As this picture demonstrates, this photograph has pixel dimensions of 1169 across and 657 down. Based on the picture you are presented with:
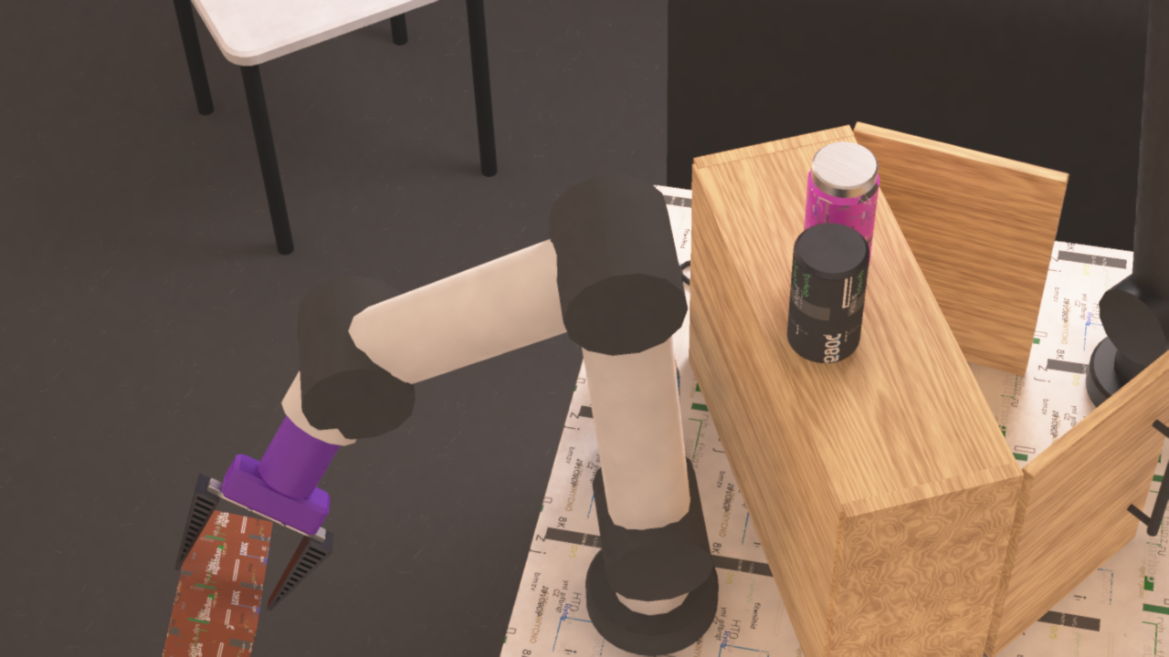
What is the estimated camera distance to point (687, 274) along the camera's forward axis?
2380 mm

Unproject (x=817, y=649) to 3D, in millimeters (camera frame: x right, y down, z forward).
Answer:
(219, 302, 1997)

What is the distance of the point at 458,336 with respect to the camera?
1778mm

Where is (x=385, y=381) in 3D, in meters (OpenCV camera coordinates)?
(-0.173, 0.046, 1.846)

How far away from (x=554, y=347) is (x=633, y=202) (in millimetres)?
1737

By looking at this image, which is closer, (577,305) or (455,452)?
(577,305)

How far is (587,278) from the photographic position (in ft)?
5.42

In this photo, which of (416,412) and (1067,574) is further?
(416,412)

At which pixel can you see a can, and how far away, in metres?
(827, 292), 1.826 metres

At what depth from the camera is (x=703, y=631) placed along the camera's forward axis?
2070mm

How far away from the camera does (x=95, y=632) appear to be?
3.10 meters

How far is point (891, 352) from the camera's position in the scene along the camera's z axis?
1.91 metres

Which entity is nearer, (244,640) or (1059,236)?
(244,640)

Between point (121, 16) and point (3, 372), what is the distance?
852 millimetres

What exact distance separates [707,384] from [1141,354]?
0.44 meters

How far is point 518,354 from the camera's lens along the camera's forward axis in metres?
3.42

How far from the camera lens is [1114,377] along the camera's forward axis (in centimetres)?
222.6

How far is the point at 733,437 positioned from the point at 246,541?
501 mm
